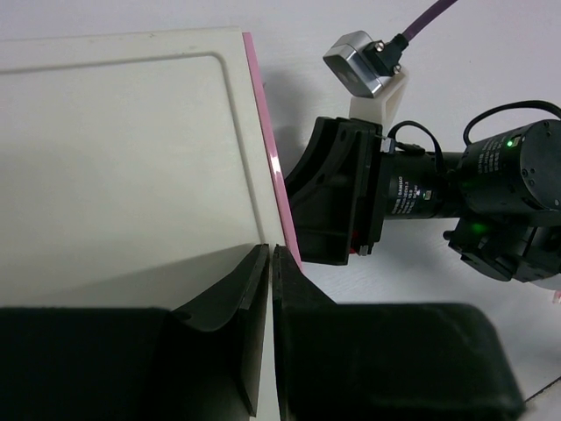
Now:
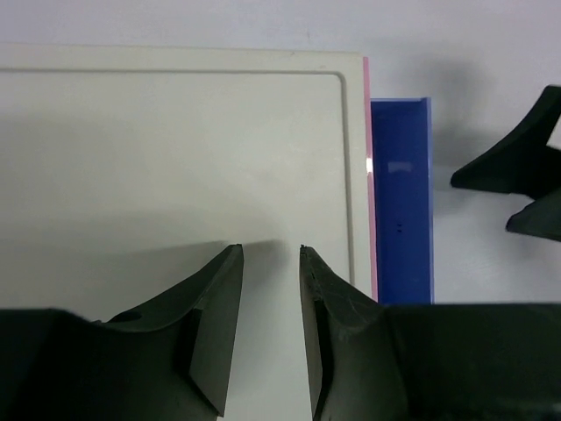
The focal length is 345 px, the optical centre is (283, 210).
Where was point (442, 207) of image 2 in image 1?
hidden
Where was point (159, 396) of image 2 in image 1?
on the gripper
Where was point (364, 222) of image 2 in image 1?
moved
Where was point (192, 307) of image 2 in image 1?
on the gripper
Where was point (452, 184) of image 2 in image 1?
hidden
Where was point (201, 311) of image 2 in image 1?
on the gripper
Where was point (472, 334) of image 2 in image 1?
on the gripper
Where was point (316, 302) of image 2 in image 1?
on the gripper
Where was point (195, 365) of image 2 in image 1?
on the gripper
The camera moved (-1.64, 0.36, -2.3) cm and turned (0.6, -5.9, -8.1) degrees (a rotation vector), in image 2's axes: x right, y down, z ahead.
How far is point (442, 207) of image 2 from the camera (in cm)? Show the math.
Match in image 1: hidden, so can't triangulate
Estimated depth ≈ 37.6 cm
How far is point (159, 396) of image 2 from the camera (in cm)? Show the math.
Match in image 1: it moves with the camera, so can't triangulate
Estimated depth ≈ 5.7 cm
